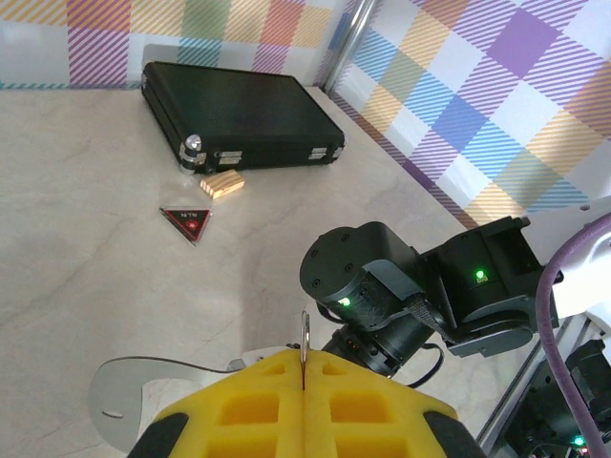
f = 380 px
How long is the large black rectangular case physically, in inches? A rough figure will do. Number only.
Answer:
12
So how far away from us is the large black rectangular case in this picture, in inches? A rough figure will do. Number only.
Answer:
21
